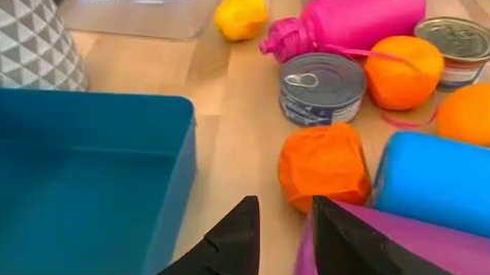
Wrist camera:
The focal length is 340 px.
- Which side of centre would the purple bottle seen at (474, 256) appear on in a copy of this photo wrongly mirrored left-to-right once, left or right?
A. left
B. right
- A
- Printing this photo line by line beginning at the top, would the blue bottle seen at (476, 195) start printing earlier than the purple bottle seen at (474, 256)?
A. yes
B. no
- A
